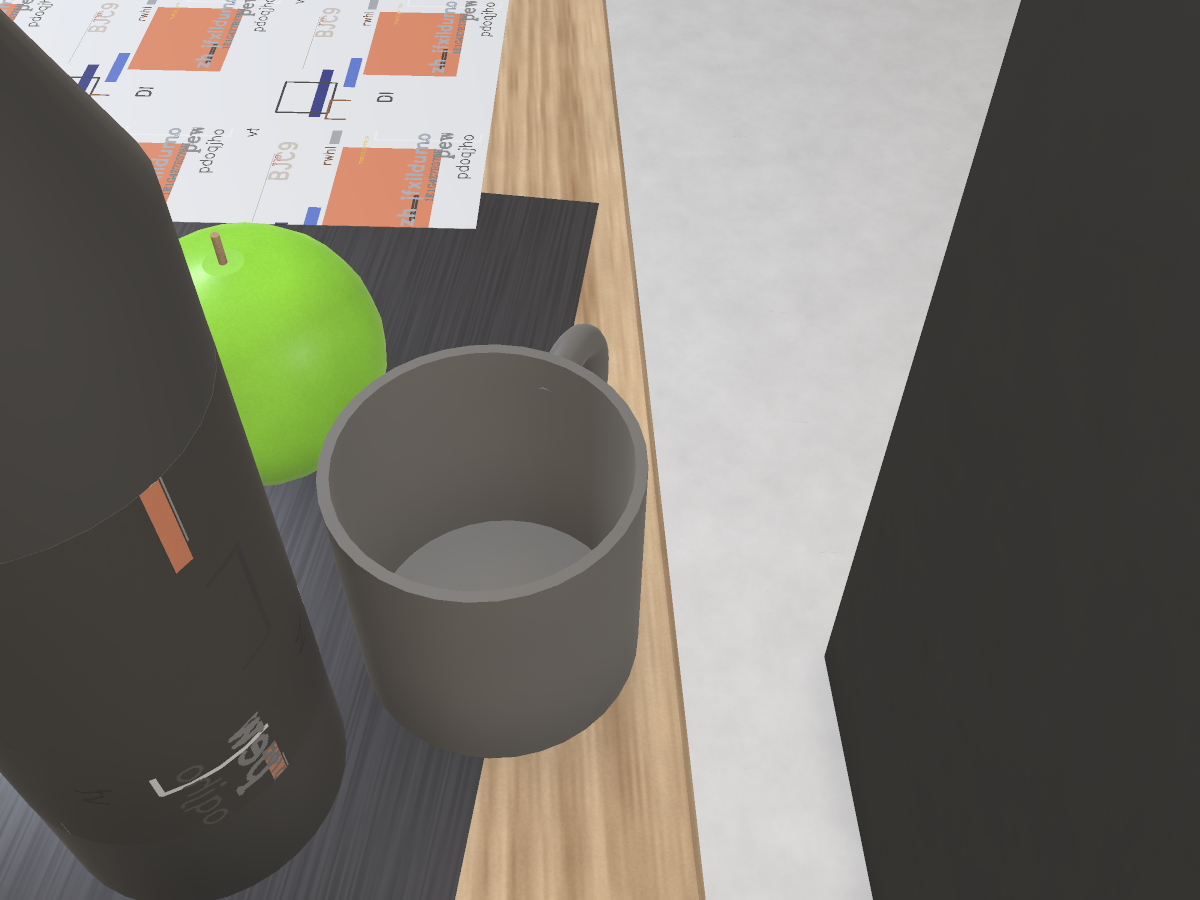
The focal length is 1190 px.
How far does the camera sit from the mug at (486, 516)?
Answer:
About 37.2cm
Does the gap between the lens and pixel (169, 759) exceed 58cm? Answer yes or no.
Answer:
No
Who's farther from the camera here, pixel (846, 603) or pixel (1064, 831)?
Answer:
Pixel (846, 603)
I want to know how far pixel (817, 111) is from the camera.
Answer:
About 194.1cm
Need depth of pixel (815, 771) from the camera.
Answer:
About 121.1cm
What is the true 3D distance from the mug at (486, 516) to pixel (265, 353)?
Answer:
About 8.4cm
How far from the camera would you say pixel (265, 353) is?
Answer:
About 33.5cm
